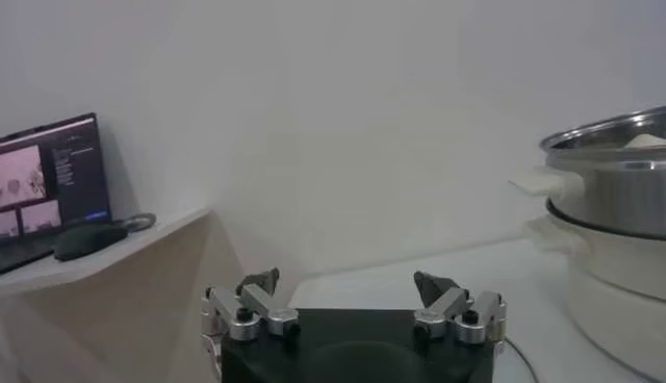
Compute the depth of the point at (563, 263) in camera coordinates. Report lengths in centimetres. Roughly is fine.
The depth is 52 centimetres.
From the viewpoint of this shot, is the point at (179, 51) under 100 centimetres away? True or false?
True
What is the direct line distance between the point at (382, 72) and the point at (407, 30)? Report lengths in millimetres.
Close to 84 millimetres.
